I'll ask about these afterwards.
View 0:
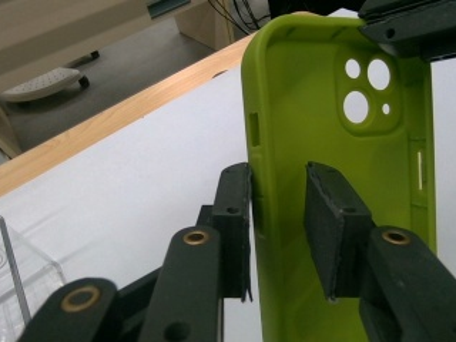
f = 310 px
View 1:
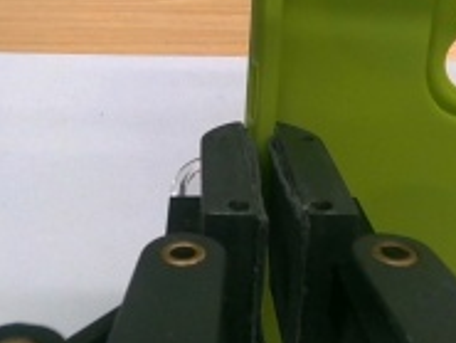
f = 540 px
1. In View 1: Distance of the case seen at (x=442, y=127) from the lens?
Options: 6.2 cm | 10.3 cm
10.3 cm
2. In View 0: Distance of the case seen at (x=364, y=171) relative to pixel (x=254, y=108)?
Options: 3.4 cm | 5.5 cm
5.5 cm
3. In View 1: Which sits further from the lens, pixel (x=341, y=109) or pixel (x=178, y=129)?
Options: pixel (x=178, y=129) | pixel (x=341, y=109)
pixel (x=178, y=129)
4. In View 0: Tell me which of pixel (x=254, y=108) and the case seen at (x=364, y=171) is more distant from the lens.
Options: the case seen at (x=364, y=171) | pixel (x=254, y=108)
the case seen at (x=364, y=171)
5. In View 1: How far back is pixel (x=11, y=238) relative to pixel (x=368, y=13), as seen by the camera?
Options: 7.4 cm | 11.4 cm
11.4 cm
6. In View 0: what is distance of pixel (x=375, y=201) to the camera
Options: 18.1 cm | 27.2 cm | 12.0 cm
12.0 cm
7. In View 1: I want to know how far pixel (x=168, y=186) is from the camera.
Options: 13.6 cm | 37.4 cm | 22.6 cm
22.6 cm
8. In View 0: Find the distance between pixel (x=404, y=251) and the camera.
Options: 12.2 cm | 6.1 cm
6.1 cm
